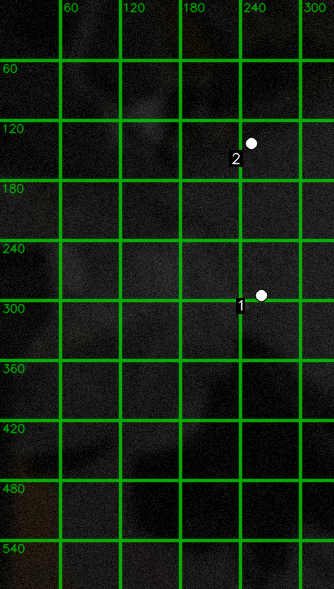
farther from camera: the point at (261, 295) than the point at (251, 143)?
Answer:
No
